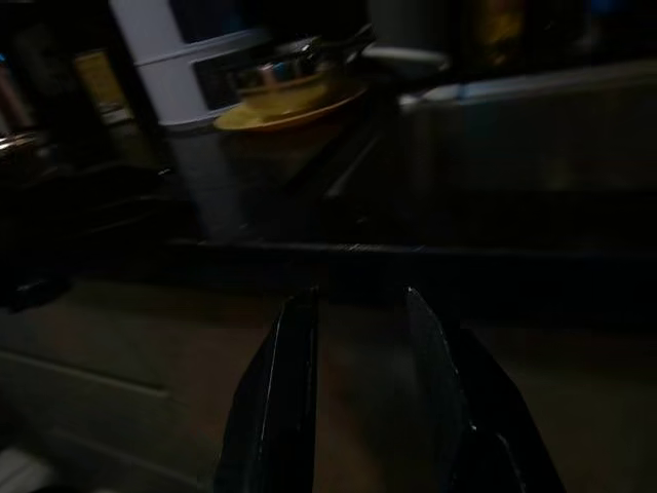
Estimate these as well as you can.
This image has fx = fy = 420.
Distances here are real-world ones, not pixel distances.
Query: Please determine how far apart the spot at column 102, row 95 and the spot at column 75, row 450 are.
Result: About 0.764 m
Query: How far is the spot at column 136, row 341 from where the picture was taken?
Result: About 0.456 m
Query: Checking: how far is the spot at column 414, row 67 from my camera right now?
Result: About 0.607 m
Query: Depth reading at the spot at column 430, row 64?
Result: About 0.603 m
Query: Give the depth of the spot at column 75, row 450 relative to the camera.
Result: About 0.863 m
Query: Say whether the spot at column 358, row 245 is located less than 0.1 m from the camera that shot this.
Result: No
Query: distance from camera to the spot at column 102, row 95?
Result: About 0.896 m
Query: Estimate how far the spot at column 359, row 247 lies from the spot at column 358, row 245 in the physical scene.
Result: About 0.001 m
